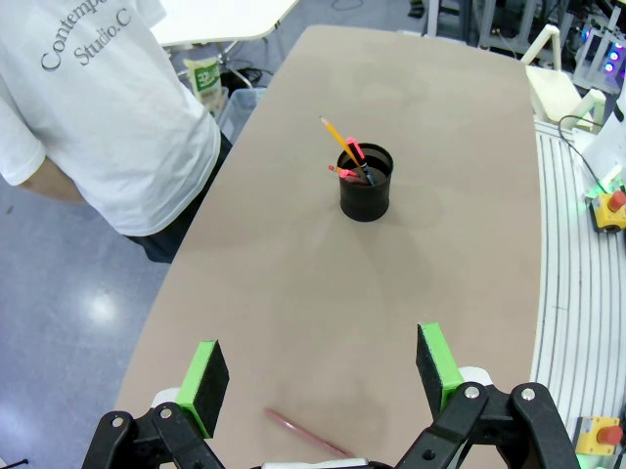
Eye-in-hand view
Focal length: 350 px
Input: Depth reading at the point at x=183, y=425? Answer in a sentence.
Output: It's 88 mm away.
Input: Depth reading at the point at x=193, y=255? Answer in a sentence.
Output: It's 583 mm away.
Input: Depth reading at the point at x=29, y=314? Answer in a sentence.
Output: It's 1619 mm away.
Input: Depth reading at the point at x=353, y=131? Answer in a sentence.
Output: It's 666 mm away.
